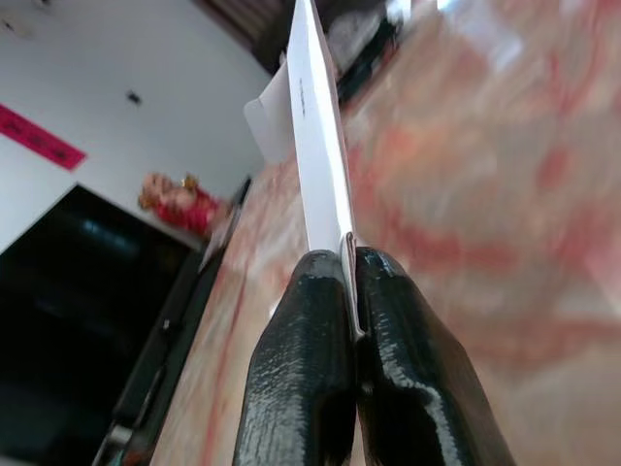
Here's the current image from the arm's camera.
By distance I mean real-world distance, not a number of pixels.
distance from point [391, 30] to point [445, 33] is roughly 15.7 cm
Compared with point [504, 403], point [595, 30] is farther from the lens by 7.2 cm.
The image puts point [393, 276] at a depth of 7.4 cm.
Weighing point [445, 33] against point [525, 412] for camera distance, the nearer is point [525, 412].
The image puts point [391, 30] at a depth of 56.2 cm.
